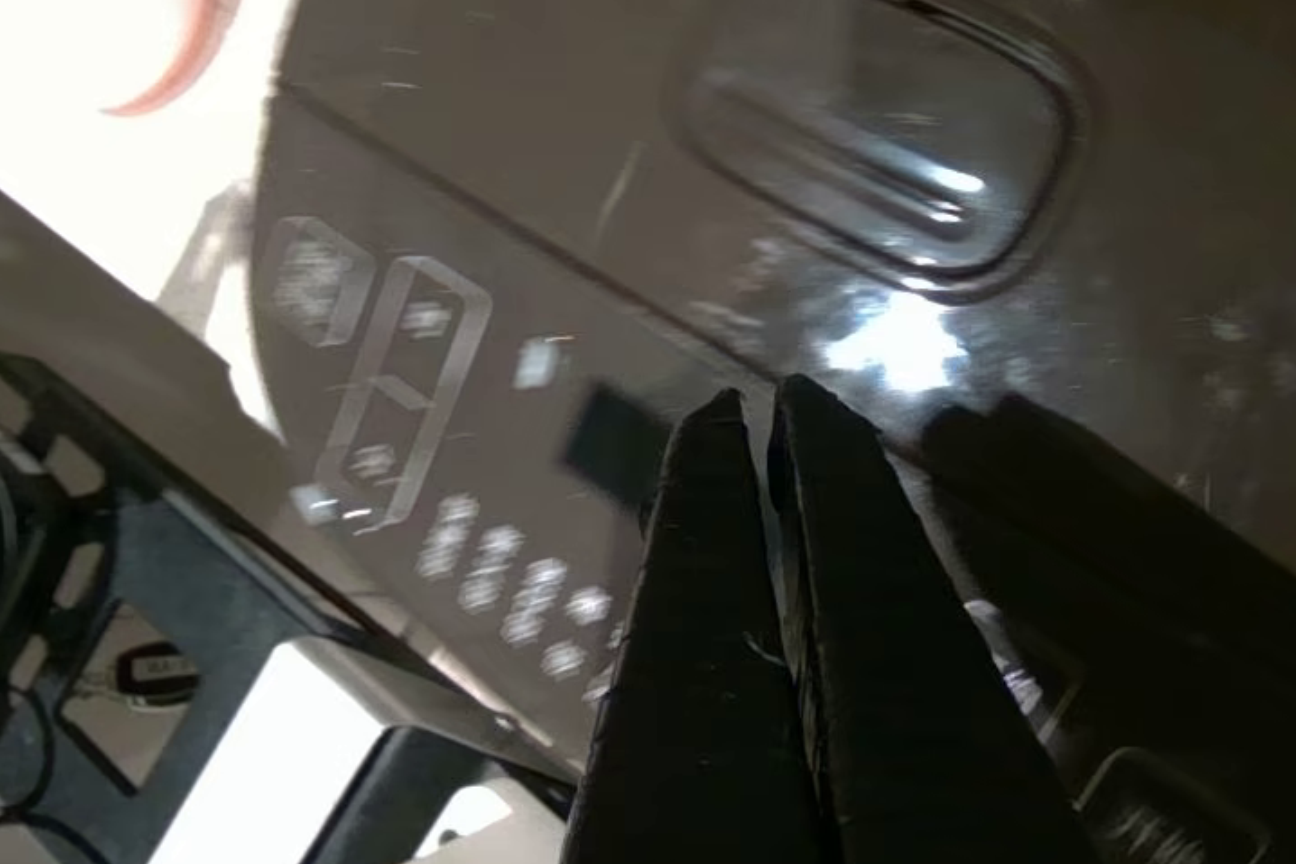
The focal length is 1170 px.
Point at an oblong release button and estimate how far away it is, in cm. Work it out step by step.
Location: (883, 123)
Opposite edges: (818, 233), (928, 4)
Size in pixels = sqrt((928 - 818)^2 + (233 - 4)^2) = 254 px
True size: about 3.6 cm
Depth = focal length * true size / size in pixels = 1170 * 3.6 / 254 = 16.6 cm
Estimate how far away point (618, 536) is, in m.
0.189
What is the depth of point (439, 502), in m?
0.205
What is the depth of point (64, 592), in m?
0.461
